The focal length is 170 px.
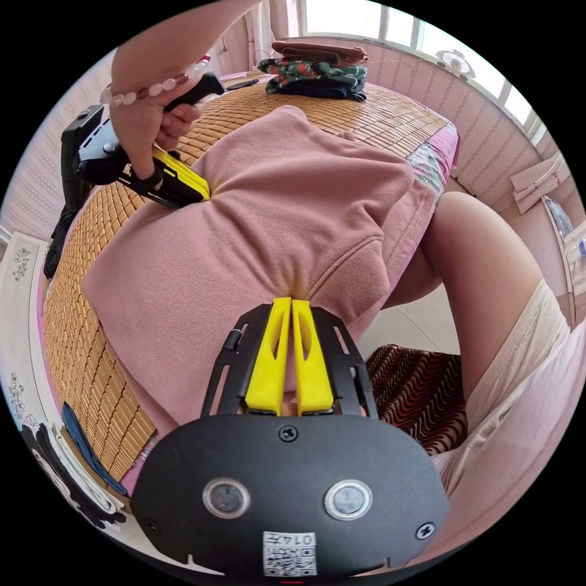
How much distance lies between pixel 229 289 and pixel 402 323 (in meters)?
0.76

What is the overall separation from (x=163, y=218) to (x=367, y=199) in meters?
0.23

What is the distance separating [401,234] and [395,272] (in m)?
0.06

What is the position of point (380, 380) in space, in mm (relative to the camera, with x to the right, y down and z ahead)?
(263, 246, 452)

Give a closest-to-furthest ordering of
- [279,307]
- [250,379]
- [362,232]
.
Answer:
[250,379] < [279,307] < [362,232]

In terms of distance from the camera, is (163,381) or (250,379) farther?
(163,381)

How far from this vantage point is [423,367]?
0.31 metres

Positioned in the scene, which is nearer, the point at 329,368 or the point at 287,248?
the point at 329,368

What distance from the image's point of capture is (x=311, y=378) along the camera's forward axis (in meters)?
0.07

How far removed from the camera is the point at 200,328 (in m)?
0.14

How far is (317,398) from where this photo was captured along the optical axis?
63mm

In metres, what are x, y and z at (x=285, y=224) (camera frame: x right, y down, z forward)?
(-0.008, -0.072, 0.155)

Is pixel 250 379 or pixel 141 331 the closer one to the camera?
pixel 250 379

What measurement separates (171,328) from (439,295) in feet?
3.38

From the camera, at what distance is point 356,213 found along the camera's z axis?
0.15 m

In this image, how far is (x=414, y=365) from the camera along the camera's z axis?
1.157 feet

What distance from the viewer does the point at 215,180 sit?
16.7 centimetres

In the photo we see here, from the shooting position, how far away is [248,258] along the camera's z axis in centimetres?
15.0

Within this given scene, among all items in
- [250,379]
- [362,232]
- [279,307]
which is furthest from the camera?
[362,232]

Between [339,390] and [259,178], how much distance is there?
0.657ft

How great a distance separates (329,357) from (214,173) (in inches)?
9.28

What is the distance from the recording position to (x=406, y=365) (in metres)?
0.39

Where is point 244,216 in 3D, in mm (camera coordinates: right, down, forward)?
(-49, -81, 153)
